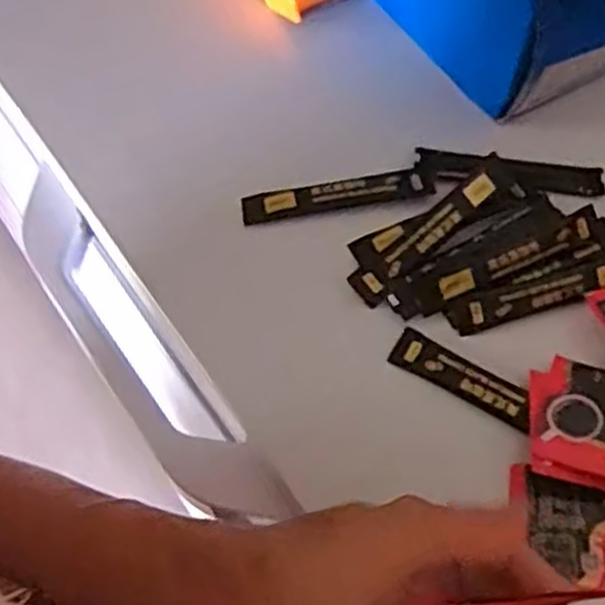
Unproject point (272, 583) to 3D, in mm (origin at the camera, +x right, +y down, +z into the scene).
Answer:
(-11, 102, 301)

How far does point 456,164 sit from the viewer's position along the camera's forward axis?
20.29 inches

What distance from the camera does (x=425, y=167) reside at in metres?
0.515

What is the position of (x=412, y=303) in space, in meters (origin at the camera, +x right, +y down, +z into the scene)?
(0.061, 0.001, 0.463)

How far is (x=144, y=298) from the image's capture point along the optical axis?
0.503 metres

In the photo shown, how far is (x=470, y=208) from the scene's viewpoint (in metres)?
0.485

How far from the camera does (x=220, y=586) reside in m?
0.312

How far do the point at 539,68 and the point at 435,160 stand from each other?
0.263 feet

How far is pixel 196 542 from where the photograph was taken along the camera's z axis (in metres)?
0.322

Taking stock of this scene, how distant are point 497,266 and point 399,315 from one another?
61 millimetres

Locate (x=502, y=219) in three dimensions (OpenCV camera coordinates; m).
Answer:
(0.117, -0.048, 0.486)

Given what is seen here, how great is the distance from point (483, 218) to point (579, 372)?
0.349 ft

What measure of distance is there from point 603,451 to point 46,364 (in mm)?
1439

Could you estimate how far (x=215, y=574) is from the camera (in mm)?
313

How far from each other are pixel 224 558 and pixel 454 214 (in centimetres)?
25.2

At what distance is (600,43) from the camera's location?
0.492 m

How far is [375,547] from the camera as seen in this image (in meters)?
0.295
